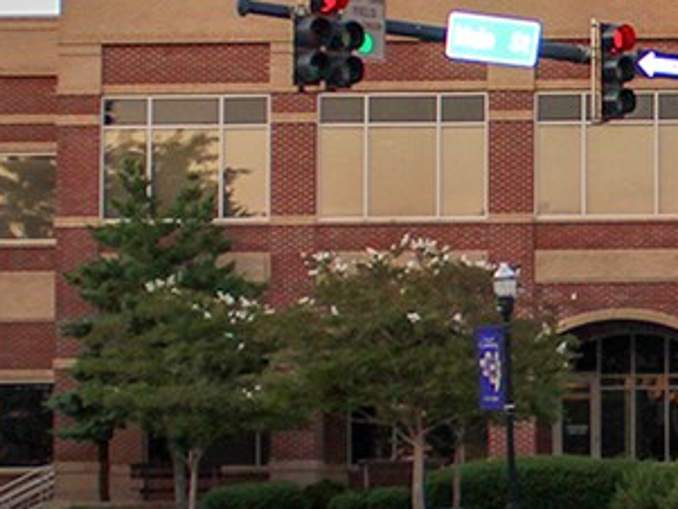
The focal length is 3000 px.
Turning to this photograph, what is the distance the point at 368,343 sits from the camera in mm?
39766

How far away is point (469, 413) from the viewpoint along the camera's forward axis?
40.4 m

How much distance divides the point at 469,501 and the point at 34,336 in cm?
1165

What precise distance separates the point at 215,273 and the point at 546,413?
30.1ft

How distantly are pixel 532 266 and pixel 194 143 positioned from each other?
640 cm

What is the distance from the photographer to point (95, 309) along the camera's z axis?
174ft

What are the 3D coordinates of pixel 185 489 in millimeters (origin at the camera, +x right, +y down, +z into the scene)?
(-2508, 3943, 51567)

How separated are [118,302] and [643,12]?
1018 centimetres

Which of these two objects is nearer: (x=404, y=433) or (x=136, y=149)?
(x=404, y=433)

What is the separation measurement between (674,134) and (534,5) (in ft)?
10.9

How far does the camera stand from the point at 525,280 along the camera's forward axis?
2037 inches

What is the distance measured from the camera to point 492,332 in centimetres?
3639

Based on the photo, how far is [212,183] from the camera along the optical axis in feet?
176

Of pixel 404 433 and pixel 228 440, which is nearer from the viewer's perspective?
pixel 404 433

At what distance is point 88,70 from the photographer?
5408 cm

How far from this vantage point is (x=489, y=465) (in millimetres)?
48894

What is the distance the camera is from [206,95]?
2119 inches

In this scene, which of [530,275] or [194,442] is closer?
[194,442]

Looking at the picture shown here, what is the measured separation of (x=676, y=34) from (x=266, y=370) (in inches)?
477

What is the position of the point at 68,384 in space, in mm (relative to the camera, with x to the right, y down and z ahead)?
(-4579, 2232, 53473)

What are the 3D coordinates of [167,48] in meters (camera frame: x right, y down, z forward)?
(-2.94, -3.62, 53.89)
